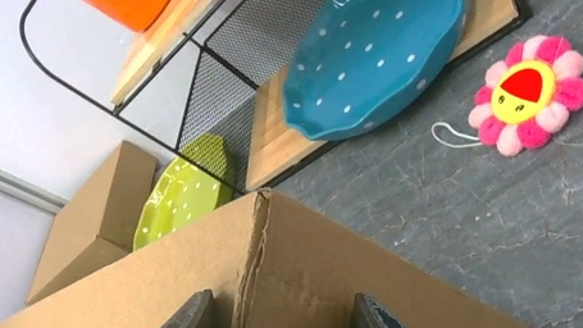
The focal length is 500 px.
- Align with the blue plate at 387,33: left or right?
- right
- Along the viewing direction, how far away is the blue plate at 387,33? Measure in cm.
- 41.4 cm
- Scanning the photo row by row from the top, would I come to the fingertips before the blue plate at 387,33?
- no
